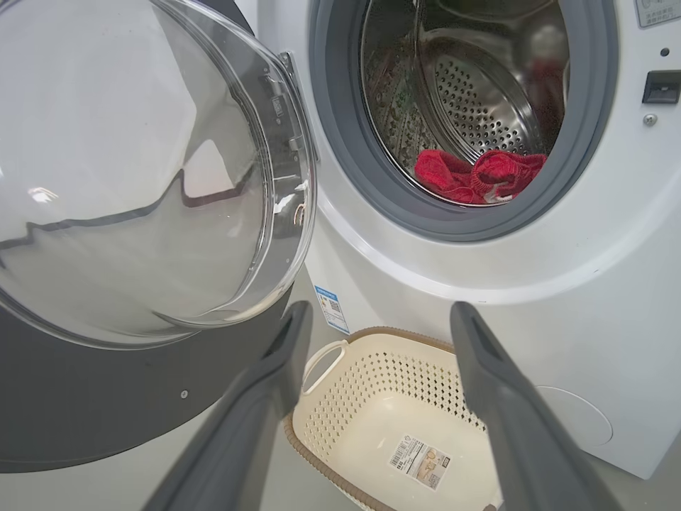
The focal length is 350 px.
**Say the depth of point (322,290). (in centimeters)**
Maybe 64.5 centimeters.

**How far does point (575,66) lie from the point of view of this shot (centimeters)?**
About 22.8 centimeters from the camera.

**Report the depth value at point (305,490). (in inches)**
Roughly 18.4 inches from the viewpoint.

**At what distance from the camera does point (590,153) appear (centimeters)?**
Close to 25.3 centimeters.

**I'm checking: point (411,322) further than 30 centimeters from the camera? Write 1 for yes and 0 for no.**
1

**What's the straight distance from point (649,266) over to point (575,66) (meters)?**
Around 0.161 meters.

